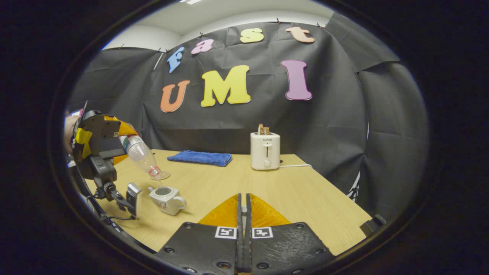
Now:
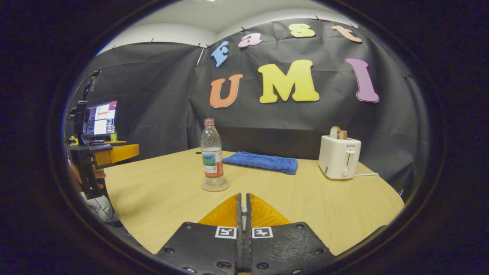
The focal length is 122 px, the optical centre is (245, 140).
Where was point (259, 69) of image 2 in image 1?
[202, 76]
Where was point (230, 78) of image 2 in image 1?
[179, 83]
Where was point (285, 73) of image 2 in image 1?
[223, 79]
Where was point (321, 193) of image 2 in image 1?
[240, 180]
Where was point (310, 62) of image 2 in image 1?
[247, 68]
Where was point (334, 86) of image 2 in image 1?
[266, 88]
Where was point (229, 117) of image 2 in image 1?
[176, 120]
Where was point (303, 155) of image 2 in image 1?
[239, 151]
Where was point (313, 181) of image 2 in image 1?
[238, 170]
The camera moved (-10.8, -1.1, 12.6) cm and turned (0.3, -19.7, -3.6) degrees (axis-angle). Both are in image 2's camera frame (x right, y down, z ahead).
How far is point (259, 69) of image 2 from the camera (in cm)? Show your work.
In image 1: (202, 76)
Lens distortion: too large to triangulate
Depth ≈ 71.9 cm
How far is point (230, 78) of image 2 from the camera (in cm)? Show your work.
In image 1: (179, 83)
Lens distortion: too large to triangulate
Depth ≈ 86.2 cm
